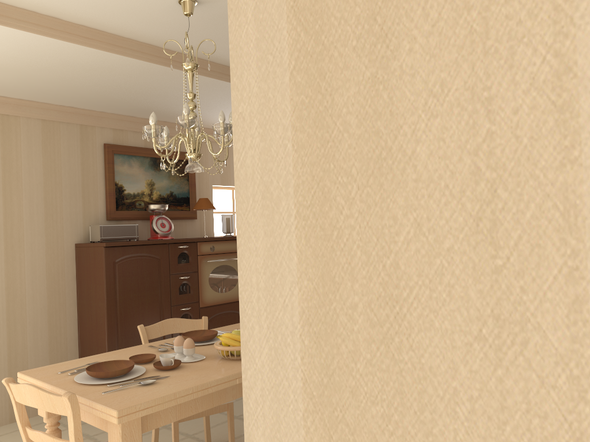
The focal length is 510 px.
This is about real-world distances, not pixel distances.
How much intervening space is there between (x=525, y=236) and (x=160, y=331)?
3266mm

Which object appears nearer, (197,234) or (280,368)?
(280,368)

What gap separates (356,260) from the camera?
270 millimetres

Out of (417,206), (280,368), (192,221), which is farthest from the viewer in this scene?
(192,221)

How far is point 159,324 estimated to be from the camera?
10.7 ft

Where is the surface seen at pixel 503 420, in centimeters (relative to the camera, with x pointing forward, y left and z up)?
(22, -9, -9)

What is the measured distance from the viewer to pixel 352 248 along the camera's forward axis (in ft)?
0.89

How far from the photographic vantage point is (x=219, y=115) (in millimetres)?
2487

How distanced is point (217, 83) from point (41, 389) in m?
2.54

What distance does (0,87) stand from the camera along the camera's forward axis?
3.68m

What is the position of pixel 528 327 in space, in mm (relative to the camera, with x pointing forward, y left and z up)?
(214, -98, -44)

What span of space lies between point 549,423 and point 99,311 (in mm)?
4233

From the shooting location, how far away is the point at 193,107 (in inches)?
104

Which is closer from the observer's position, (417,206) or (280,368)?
(417,206)

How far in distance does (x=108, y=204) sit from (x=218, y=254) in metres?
1.09

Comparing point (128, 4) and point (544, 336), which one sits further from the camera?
point (128, 4)

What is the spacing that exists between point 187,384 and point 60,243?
8.74 feet

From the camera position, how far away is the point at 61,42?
9.44 feet

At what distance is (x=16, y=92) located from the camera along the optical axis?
3.83 meters

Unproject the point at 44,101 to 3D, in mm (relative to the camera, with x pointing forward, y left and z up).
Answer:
(4078, 1998, 959)

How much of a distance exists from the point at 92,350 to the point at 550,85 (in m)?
4.45

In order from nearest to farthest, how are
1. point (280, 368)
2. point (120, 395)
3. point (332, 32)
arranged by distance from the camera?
point (332, 32), point (280, 368), point (120, 395)

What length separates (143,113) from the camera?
461cm
